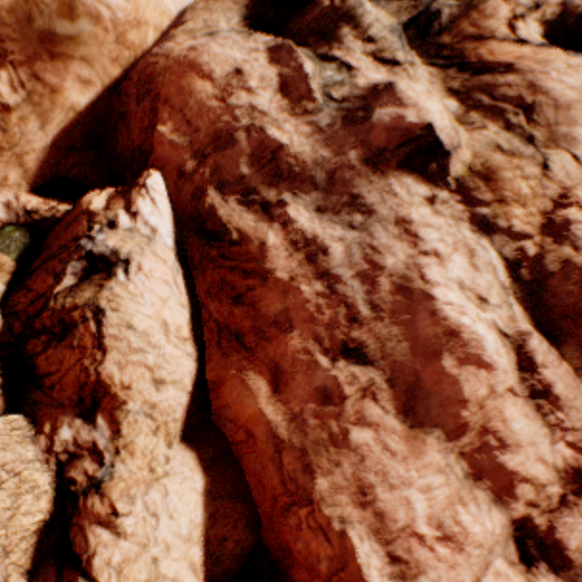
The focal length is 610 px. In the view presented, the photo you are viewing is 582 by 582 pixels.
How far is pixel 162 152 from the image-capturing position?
690cm

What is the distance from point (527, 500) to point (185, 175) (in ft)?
15.0

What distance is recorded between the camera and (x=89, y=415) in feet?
18.8

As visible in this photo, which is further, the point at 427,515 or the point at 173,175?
the point at 173,175

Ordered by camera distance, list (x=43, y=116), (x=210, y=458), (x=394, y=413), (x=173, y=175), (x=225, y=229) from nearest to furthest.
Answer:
(x=394, y=413)
(x=210, y=458)
(x=225, y=229)
(x=173, y=175)
(x=43, y=116)

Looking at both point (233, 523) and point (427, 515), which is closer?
point (427, 515)

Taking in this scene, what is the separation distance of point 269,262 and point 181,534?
8.91 ft

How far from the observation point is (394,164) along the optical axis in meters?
6.41

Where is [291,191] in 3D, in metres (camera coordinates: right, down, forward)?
(-0.05, -0.98, 6.45)

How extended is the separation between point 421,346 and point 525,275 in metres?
1.20

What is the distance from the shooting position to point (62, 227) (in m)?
6.75

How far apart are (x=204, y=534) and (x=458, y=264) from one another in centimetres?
339

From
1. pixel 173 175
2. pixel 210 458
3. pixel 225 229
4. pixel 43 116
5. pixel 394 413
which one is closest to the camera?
pixel 394 413

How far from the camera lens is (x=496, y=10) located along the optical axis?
7683 mm

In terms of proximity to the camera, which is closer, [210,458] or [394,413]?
[394,413]

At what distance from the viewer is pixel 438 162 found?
634cm

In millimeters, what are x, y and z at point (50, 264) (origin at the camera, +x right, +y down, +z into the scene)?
(-2529, -269, 6189)

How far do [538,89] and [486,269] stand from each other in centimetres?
223

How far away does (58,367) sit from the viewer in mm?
5778

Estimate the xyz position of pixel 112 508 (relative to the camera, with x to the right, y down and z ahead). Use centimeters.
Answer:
(-159, 193, 511)

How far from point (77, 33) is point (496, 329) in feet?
18.4

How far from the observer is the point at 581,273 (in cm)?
587

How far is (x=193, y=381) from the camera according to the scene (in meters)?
6.08
